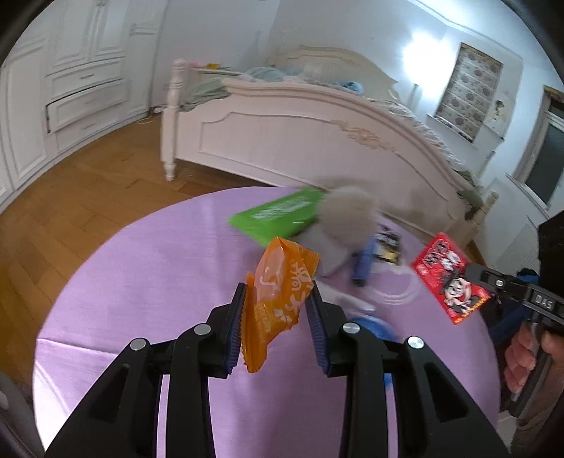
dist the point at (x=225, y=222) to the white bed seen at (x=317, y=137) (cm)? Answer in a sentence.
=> A string stretched from the point at (x=225, y=222) to the white bed seen at (x=317, y=137) would measure 83.3 centimetres.
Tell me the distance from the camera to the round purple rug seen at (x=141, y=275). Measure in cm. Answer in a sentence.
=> The round purple rug seen at (x=141, y=275) is at a depth of 15.5 centimetres.
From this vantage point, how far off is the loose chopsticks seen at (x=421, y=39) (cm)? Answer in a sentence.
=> I'd need a view that shows the loose chopsticks, and this one doesn't.
